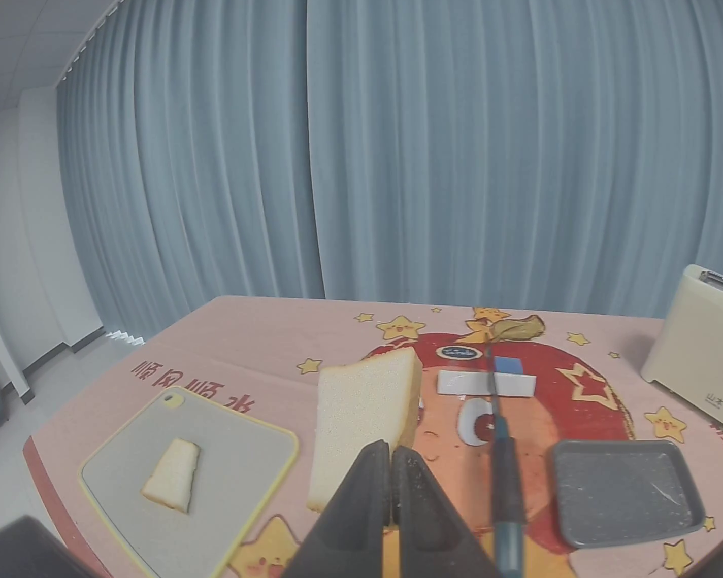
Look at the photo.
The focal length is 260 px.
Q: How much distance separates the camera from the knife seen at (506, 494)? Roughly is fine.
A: That's 12 cm.
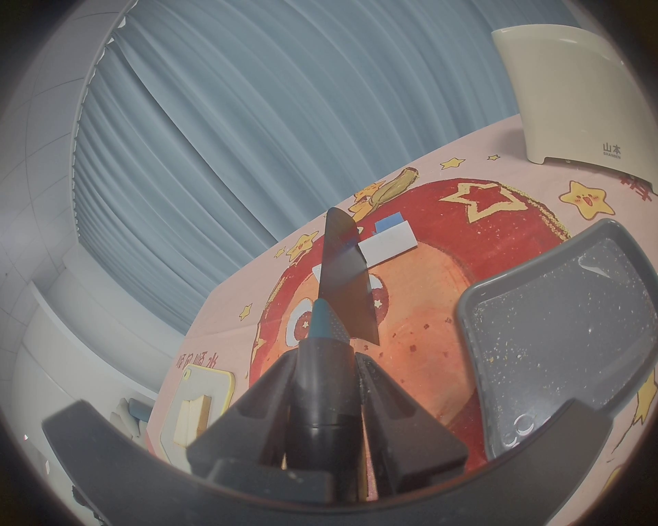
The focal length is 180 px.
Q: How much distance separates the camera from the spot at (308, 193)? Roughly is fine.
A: That's 89 cm.
